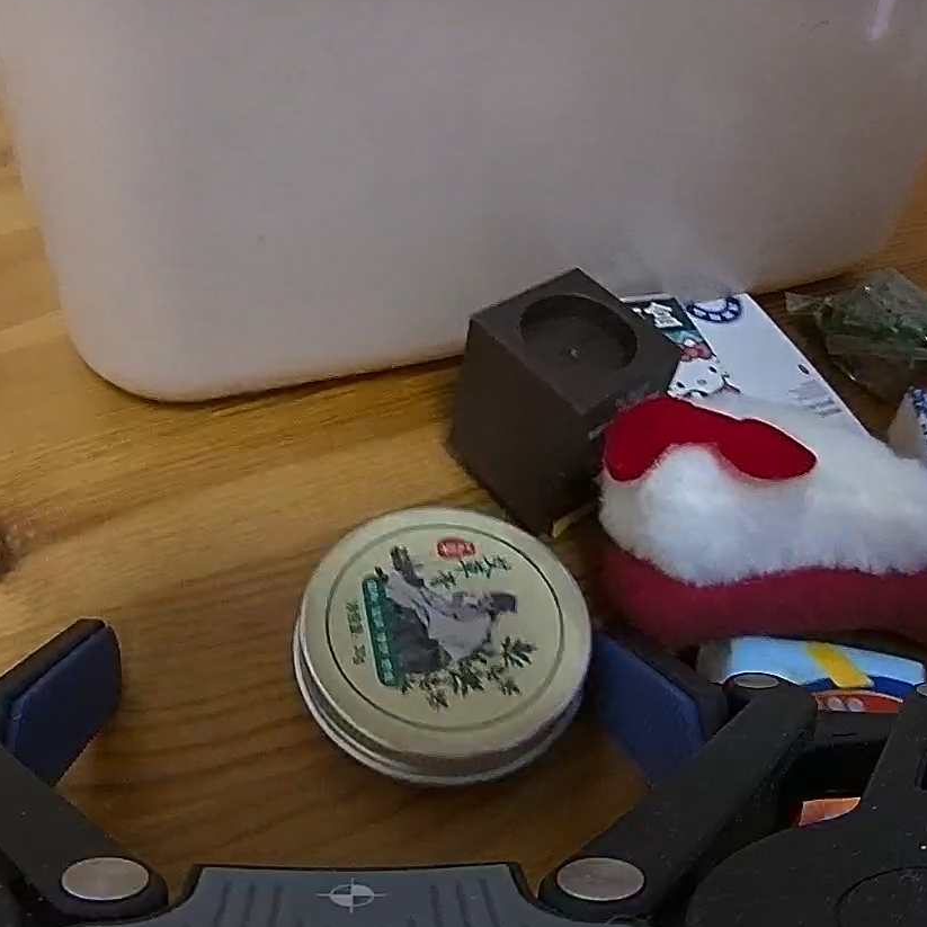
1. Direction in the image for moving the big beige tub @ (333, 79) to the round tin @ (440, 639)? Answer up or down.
Down
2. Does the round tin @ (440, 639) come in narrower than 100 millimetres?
Yes
